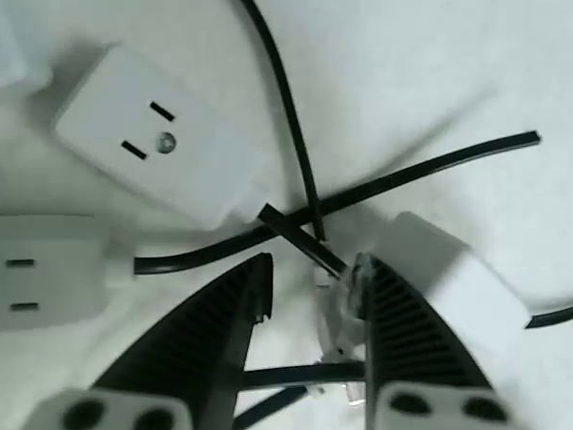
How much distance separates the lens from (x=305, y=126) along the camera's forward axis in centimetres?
14.9

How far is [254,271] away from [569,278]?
13.7 cm

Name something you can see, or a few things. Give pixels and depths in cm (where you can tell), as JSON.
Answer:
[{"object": "three-hole outlet", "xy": [149, 146], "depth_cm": 12.6}, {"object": "white block", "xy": [455, 280], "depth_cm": 12.7}, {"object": "small plug", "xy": [336, 309]}]

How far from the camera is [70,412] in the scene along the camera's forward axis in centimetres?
7.3

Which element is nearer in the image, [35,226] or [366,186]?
[35,226]

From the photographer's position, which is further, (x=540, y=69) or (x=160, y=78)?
(x=540, y=69)

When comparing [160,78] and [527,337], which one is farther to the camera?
[527,337]

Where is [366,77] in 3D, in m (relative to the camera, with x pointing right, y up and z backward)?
(0.028, 0.048, -0.149)

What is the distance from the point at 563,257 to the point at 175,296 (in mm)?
152

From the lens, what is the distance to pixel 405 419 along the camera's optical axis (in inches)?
2.85

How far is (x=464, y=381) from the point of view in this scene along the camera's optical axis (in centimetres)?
8.3

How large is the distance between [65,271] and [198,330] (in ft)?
0.173

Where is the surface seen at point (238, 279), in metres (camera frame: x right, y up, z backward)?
(-0.013, -0.018, -0.119)

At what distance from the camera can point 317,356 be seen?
162mm

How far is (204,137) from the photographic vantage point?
0.129 metres

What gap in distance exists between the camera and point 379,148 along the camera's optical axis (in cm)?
15.4

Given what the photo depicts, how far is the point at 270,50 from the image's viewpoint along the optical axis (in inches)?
5.65

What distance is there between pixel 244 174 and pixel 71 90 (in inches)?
2.36
